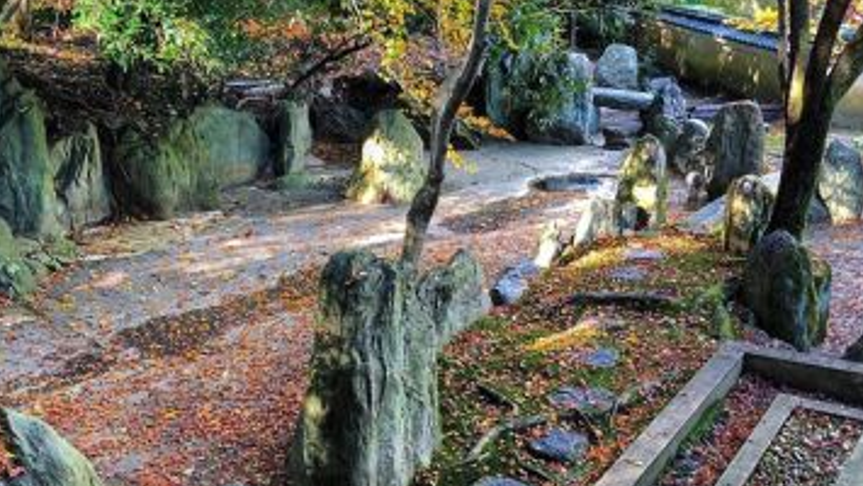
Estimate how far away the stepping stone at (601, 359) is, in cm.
701.2
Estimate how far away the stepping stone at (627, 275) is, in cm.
869.5
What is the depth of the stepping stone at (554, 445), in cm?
588.7
